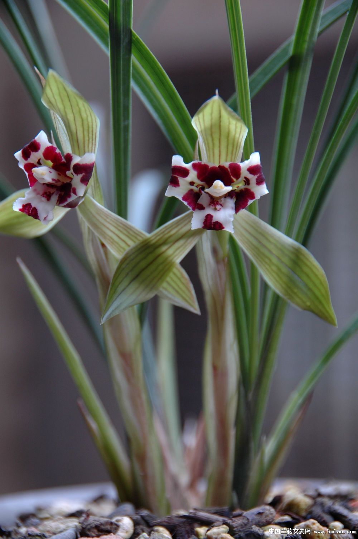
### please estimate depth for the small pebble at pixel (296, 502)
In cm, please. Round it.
18 centimetres.

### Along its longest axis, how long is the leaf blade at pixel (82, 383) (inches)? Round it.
3 inches.

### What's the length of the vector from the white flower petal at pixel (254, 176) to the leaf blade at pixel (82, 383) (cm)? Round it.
8 centimetres.

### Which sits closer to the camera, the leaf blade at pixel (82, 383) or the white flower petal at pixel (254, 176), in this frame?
The white flower petal.

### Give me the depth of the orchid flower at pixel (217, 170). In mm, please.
163 millimetres.

